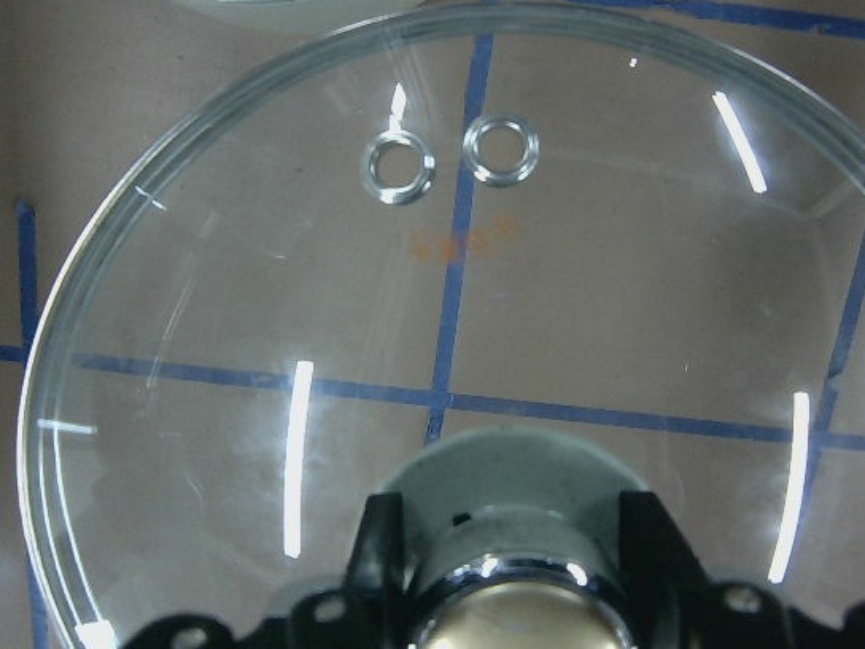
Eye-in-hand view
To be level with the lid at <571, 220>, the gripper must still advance 0.263 m.
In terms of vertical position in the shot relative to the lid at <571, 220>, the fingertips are further down.
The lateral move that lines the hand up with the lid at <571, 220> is 0.052 m right.
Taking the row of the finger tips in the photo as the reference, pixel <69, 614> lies below it.
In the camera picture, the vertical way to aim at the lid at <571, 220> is up.
